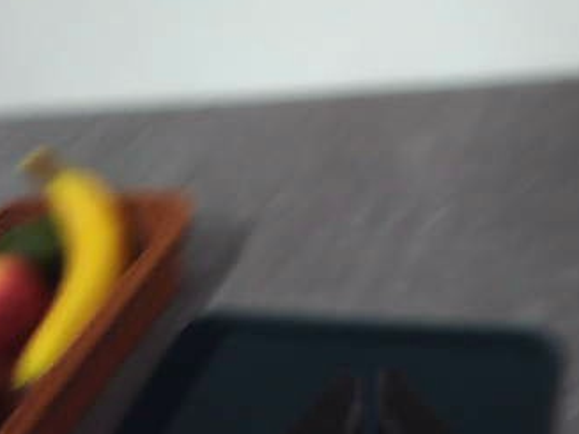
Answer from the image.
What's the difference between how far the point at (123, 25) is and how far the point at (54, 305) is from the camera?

The gap is 28.7 centimeters.

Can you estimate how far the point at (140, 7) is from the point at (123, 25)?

It comes to 3.6 centimeters.

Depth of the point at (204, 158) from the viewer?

Somewhere near 80.9 centimeters.

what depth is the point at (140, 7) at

87.6 centimeters or so.

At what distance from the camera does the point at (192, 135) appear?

85.8 centimeters, roughly.

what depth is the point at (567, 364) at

It's roughly 46.7 centimeters from the lens.

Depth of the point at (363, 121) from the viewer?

Its depth is about 78.0 centimeters.

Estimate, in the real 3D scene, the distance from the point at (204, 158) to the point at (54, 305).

approx 24.9 centimeters

